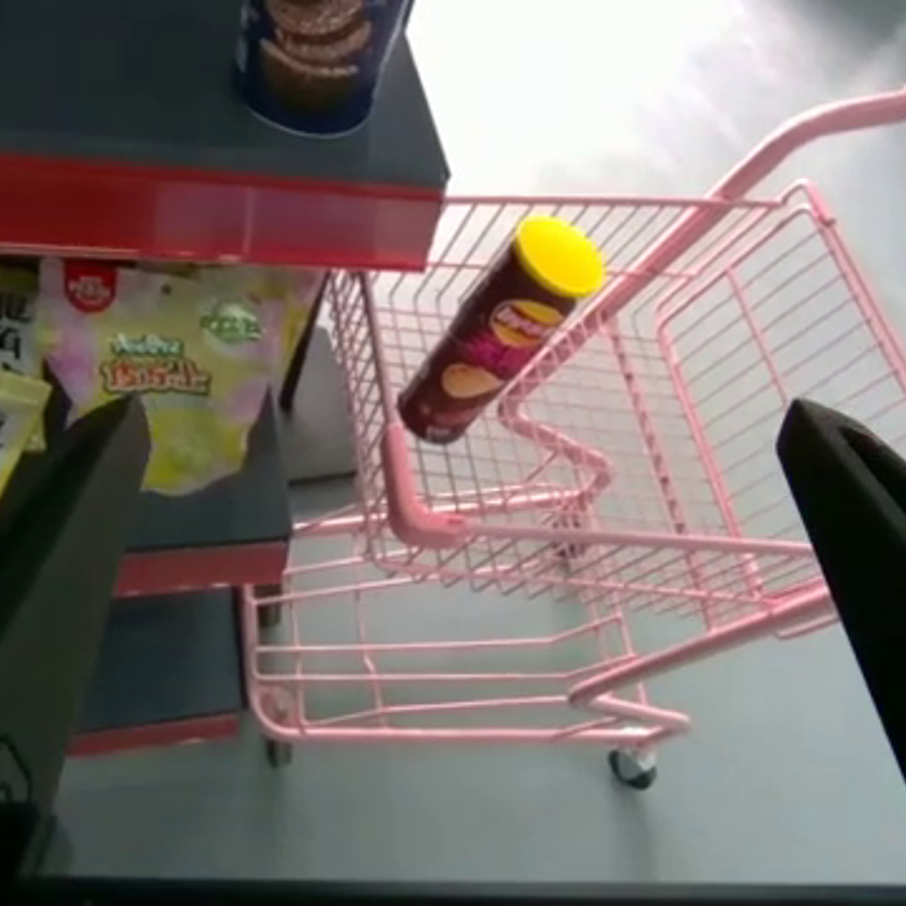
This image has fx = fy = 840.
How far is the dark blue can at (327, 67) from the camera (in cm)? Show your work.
Actual size ≈ 6.2 cm
Opposite edges: (235, 67), (383, 67)
Apparent size = 383 - 235 = 148 px
Depth = focal length * actual size / apparent size = 840 * 6.2 / 148 = 35.2 cm
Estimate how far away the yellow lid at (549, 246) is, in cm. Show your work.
Actual size ≈ 6.5 cm
Opposite edges: (524, 220), (593, 290)
Apparent size = sqrt((593 - 524)^2 + (290 - 220)^2) = 98 px
Depth = focal length * actual size / apparent size = 840 * 6.5 / 98 = 55.7 cm
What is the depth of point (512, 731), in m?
1.107
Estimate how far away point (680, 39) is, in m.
2.348
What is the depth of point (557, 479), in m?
1.375
